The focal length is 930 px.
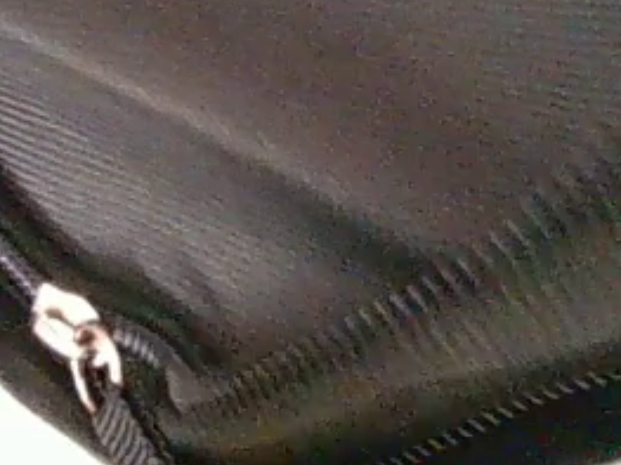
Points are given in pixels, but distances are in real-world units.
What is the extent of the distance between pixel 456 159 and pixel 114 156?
0.044m

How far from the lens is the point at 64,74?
120 millimetres

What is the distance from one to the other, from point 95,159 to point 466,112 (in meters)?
0.048

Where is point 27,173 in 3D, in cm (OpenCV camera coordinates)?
(-3.9, -0.8, 12.3)

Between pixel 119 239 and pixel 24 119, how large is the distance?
0.021 m

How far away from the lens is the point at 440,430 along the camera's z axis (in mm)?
113

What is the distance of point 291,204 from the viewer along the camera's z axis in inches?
4.67

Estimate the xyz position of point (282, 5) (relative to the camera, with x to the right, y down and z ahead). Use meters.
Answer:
(-0.004, -0.029, 0.117)

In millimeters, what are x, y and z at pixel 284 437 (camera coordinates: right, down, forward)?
(-3, 24, 111)

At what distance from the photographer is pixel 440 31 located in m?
0.114

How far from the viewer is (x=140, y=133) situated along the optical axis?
12.0cm

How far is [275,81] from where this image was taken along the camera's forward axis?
0.387 ft

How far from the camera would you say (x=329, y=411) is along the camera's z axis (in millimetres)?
112

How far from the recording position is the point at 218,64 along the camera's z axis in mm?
118

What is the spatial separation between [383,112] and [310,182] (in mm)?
13

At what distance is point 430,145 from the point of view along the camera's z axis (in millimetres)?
116
